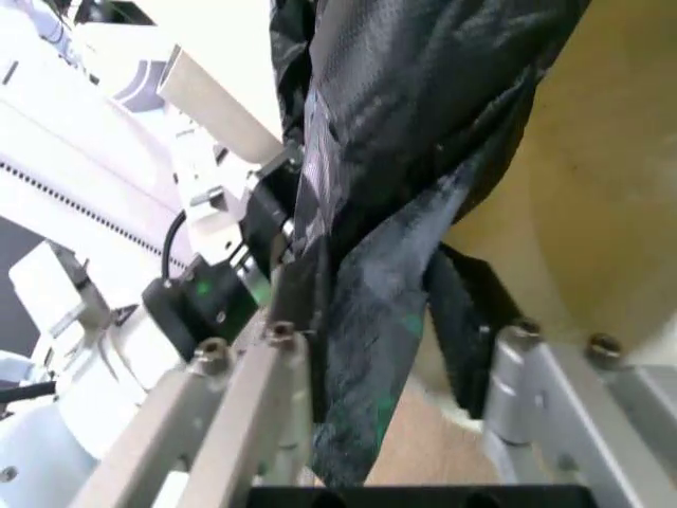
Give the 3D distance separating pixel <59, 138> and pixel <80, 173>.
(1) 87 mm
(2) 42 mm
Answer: 1
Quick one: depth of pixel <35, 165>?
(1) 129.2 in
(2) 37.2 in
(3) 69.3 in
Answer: 2
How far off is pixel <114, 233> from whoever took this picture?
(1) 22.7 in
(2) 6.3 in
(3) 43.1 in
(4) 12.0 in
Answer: 3
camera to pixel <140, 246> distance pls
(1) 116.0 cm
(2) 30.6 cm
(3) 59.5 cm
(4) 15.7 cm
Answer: 1
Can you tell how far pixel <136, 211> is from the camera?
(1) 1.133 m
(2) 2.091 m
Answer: 1
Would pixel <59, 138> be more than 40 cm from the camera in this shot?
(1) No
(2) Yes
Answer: 2
